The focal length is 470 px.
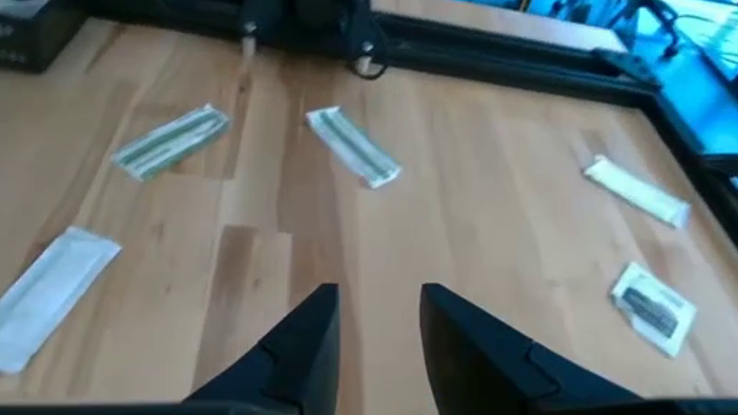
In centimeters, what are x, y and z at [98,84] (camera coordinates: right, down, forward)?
(-21.1, -9.6, 35.3)

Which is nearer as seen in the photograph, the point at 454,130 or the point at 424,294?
the point at 424,294

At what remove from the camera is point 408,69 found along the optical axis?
468mm

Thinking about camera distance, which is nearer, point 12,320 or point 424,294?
point 424,294

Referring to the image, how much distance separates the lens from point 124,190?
0.29m

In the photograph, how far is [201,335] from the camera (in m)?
0.24

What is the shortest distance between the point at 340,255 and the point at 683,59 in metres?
3.50

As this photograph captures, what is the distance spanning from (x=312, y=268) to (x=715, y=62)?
3.59 meters

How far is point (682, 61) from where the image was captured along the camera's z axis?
300.5cm

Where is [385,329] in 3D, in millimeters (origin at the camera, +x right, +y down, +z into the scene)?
(9, 71, 271)

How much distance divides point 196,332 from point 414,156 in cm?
21.9

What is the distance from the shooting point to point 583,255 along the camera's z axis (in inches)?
13.82

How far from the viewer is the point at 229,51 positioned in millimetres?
422

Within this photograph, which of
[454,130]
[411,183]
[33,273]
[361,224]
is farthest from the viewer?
[454,130]

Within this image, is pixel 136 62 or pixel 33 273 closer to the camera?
pixel 33 273

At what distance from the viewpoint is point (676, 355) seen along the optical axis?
31.0 centimetres

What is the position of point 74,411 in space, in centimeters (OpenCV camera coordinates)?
(-2.2, 1.5, 3.3)

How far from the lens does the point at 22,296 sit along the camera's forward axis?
0.760 feet

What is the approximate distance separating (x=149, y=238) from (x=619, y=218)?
1.166 feet

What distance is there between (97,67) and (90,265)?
0.20 meters

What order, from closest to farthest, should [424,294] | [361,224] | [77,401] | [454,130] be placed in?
[424,294]
[77,401]
[361,224]
[454,130]

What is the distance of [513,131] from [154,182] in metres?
0.31

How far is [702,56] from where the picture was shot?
3052mm
